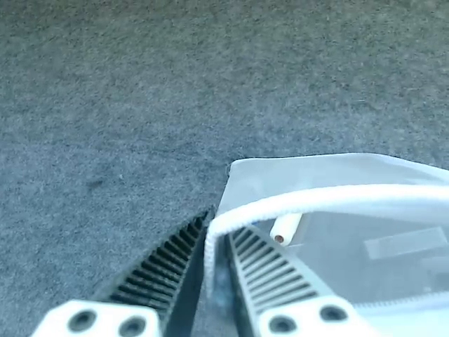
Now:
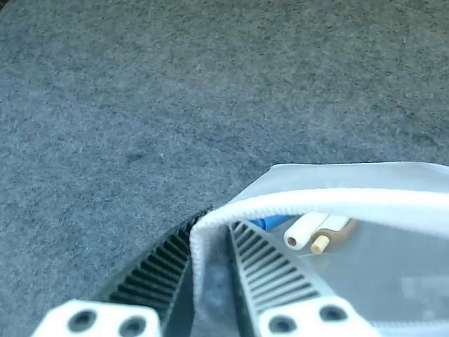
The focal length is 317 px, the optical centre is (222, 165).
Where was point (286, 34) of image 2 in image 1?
[218, 35]
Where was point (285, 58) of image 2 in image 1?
[220, 58]
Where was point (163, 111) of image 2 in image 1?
[115, 134]
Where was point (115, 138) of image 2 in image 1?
[73, 170]
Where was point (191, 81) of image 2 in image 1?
[136, 99]
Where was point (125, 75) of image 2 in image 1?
[71, 107]
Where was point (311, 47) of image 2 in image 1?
[243, 42]
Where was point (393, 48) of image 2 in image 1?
[319, 28]
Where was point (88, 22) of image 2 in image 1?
[25, 64]
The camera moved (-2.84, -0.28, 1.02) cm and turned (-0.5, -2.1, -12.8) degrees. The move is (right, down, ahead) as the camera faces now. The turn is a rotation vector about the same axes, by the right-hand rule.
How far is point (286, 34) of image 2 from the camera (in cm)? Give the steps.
Same point in image 1: (218, 35)
Lens distortion: small
Corrected for the turn = (218, 35) rotated by (0.5, 2.1, 12.8) degrees = (259, 35)
Parallax in x = 259 − 286 = -27 px
Pixels from centre = 259 − 222 = 37 px
Depth = (focal length × move right − pixels from centre × move ahead) ÷ parallax = (317 × (-2.84) − 37 × 1.02) ÷ (-27) = (-900.28 − 37.74) ÷ (-27) = -938.02 ÷ (-27) = 34.7 cm
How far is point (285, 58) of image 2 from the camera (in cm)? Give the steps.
Same point in image 1: (220, 58)
Lens distortion: small
Corrected for the turn = (220, 58) rotated by (0.5, 2.1, 12.8) degrees = (256, 58)
Parallax in x = 256 − 285 = -29 px
Pixels from centre = 256 − 222 = 34 px
Depth = (focal length × move right − pixels from centre × move ahead) ÷ parallax = (317 × (-2.84) − 34 × 1.02) ÷ (-29) = (-900.28 − 34.68) ÷ (-29) = -934.96 ÷ (-29) = 32.2 cm
